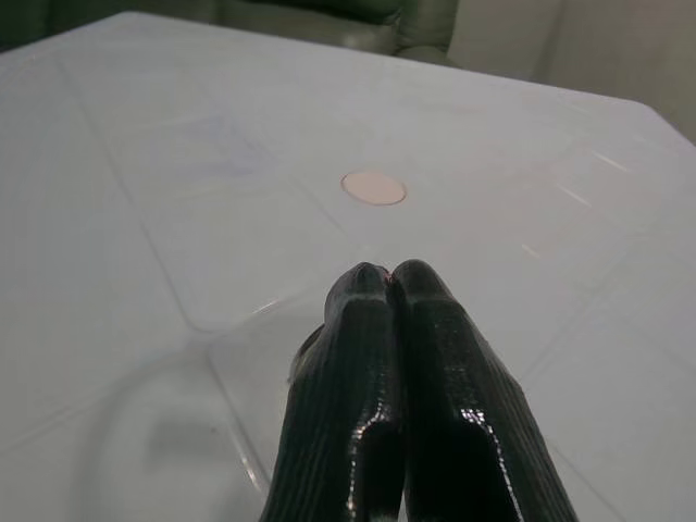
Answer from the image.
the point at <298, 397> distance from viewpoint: 2.5 inches
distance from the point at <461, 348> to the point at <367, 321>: 0.6 inches
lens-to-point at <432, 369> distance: 2.5 inches
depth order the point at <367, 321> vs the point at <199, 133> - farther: the point at <199, 133>
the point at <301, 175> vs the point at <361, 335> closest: the point at <361, 335>
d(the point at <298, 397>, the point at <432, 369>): 0.8 inches
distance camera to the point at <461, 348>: 2.6 inches
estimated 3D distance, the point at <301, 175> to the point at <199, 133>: 4.0 inches
